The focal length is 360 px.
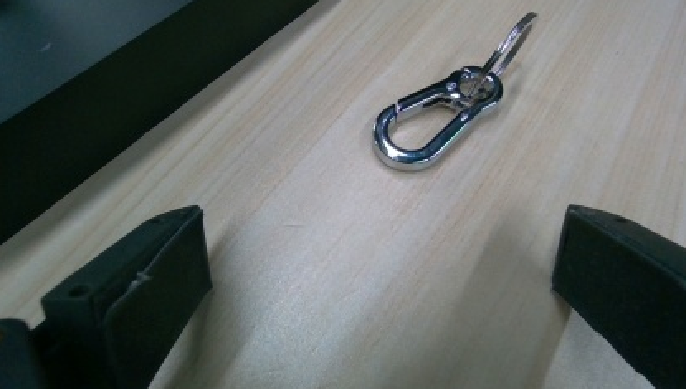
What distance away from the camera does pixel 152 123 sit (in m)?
0.118

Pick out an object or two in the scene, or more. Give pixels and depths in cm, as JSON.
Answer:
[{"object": "carabiner", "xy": [437, 121], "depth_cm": 12.1}]

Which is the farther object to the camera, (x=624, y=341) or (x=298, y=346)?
(x=298, y=346)

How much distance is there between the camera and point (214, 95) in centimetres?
12.5

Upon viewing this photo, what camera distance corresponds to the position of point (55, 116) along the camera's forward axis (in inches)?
3.61

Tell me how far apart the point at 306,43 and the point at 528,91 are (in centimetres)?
8.3

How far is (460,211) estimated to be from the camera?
0.348 ft

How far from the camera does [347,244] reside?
0.101 meters

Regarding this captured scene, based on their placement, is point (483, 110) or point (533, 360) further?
point (483, 110)

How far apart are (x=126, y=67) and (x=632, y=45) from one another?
0.179 metres

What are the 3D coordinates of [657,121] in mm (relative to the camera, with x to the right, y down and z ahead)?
(108, -25, 122)

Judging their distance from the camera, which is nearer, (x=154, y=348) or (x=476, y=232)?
(x=154, y=348)

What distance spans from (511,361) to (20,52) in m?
0.193

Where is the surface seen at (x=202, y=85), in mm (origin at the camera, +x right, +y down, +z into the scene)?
(-49, -38, 125)

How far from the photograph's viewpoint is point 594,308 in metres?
0.074

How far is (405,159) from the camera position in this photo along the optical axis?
10.9cm

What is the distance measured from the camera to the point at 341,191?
0.357 feet

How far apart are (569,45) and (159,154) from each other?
0.156 m
